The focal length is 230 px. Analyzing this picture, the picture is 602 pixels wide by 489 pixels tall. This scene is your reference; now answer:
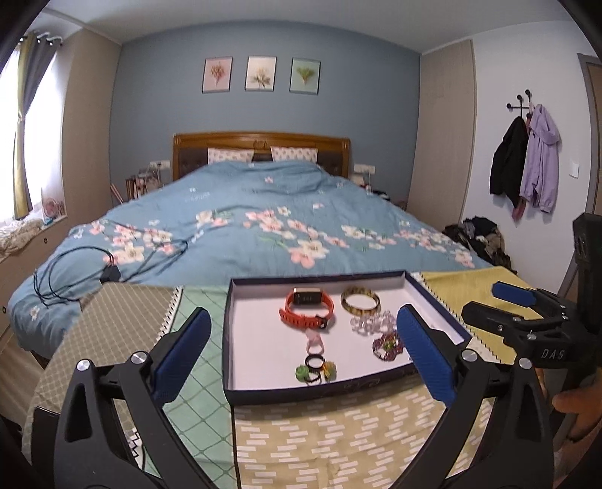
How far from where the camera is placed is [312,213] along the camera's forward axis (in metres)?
1.05

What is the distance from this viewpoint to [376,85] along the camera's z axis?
80.85 inches

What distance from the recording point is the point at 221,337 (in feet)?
0.83

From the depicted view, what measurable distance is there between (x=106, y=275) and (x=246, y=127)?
204.7 cm

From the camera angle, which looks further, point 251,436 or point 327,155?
point 327,155

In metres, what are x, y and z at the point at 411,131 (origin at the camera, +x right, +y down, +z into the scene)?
(1.272, -1.310, 2.312)

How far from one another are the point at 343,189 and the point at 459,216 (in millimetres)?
1170

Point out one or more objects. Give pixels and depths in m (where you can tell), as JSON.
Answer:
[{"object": "blue floral bedspread", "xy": [263, 219], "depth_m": 0.802}, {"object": "pink ring", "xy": [315, 340]}, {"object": "orange watch", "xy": [306, 312]}, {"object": "dark-rimmed white tray", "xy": [230, 338]}, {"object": "purple bead bracelet", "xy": [388, 345]}, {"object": "amber bangle", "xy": [360, 300]}]

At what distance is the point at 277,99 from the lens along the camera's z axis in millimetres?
2008

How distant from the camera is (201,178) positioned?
1.59 meters

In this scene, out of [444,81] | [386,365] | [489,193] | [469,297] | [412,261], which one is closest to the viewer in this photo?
[386,365]

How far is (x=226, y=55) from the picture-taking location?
67.38 inches

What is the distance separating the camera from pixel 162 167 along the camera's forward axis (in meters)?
2.07

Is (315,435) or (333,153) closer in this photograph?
(315,435)

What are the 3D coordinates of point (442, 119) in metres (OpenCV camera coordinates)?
(1.450, -1.283, 1.856)

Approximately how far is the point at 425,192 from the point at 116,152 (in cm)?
357.9

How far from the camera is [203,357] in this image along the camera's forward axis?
22.1cm

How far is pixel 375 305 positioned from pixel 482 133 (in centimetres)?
205.5
